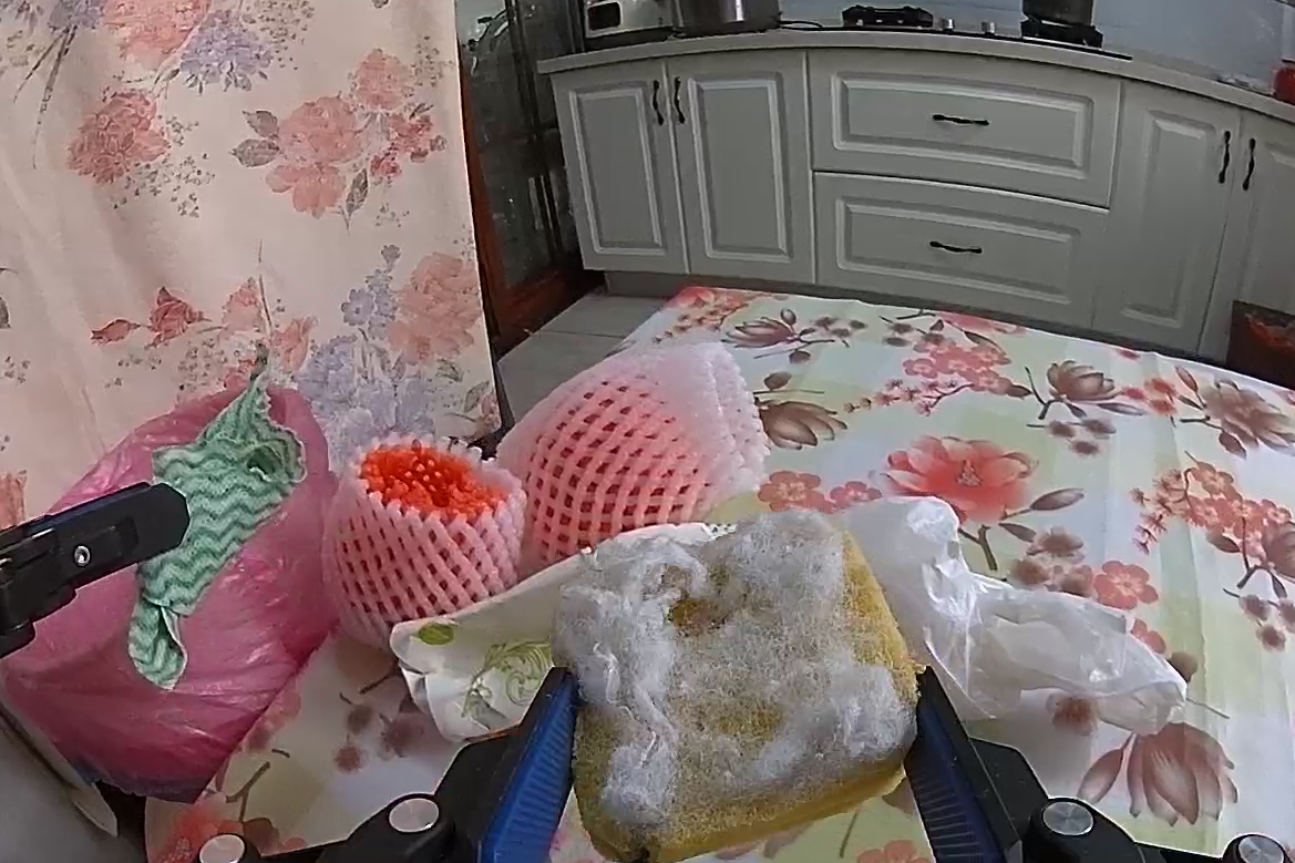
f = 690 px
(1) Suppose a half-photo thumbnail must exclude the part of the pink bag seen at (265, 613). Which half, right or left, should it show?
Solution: Right
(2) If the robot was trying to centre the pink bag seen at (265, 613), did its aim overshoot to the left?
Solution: No
